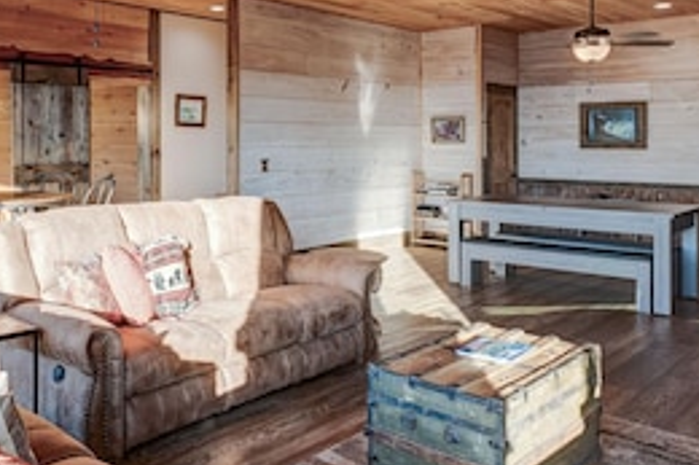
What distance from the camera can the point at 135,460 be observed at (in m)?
3.21

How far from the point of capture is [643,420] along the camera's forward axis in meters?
4.09

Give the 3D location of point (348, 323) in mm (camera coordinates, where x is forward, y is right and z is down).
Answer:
(4411, -52, 491)

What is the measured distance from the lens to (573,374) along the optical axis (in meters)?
3.08

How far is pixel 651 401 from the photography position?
14.3 ft

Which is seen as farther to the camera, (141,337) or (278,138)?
(278,138)

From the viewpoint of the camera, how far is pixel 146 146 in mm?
7690

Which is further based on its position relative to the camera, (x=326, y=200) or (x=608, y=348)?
(x=326, y=200)

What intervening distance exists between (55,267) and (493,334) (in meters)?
1.99

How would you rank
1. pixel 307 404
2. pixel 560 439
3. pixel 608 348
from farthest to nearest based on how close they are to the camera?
1. pixel 608 348
2. pixel 307 404
3. pixel 560 439

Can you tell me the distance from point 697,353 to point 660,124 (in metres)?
4.75

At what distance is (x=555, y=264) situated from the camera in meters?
6.56

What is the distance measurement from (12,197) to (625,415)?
4866 millimetres

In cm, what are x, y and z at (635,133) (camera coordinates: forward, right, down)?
(954, 322, -124)

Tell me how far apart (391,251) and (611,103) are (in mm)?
3174

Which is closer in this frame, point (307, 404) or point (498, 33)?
point (307, 404)

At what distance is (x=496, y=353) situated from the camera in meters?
3.12

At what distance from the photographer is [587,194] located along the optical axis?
9.79 metres

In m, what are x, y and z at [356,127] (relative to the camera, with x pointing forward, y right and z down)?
(9.08, 0.02, -1.29)

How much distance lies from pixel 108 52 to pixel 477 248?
3969 millimetres

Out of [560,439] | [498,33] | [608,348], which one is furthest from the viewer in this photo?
[498,33]

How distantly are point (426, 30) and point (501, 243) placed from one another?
396 cm

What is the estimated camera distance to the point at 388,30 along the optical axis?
9444mm
